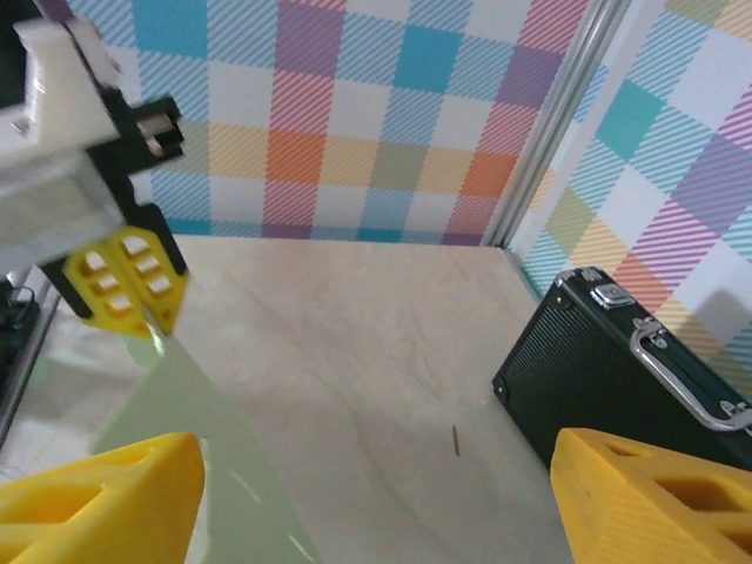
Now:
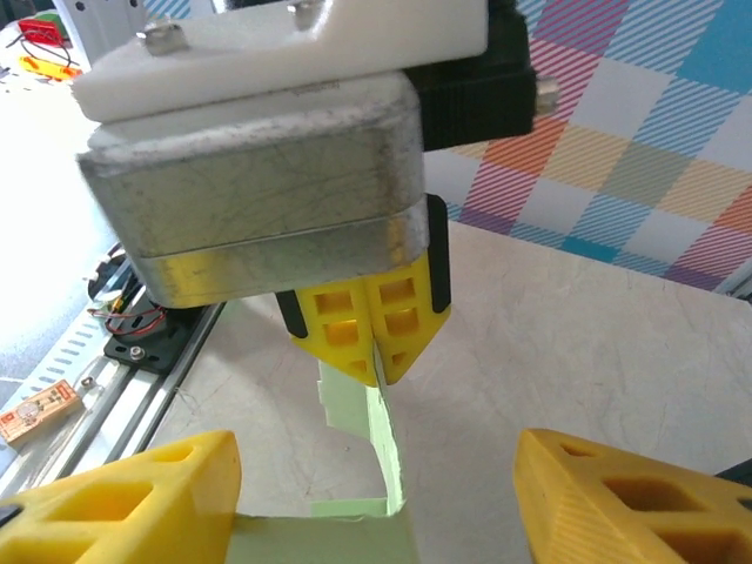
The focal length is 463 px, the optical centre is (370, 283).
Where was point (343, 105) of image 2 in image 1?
moved
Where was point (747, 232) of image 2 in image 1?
[484, 195]
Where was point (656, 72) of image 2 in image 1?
[378, 85]
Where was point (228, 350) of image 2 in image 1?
[47, 411]
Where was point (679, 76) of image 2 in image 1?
[396, 86]
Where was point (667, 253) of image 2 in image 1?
[438, 224]
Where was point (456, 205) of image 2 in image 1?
[256, 223]
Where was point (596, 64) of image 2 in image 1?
[332, 84]
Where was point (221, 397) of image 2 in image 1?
[49, 456]
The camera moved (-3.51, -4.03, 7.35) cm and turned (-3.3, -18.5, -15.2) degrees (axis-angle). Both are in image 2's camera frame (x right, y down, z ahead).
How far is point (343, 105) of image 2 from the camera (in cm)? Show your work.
Same point in image 1: it moved, so can't triangulate
Estimated depth ≈ 5.1 cm
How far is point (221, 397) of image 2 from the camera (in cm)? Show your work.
Same point in image 1: (49, 456)
Lens distortion: small
With the camera's turn undone = (49, 456) rotated by (3.3, 18.5, 15.2) degrees = (213, 346)
Parallax in y = 346 − 397 = -51 px
Pixels from centre = 346 − 283 = 63 px
Depth = (focal length × move down − pixels from centre × move ahead) ÷ parallax = (463 × (-4.03) − 63 × 7.35) ÷ (-51) = (-1865.89 − 463.05) ÷ (-51) = -2328.94 ÷ (-51) = 45.7 cm
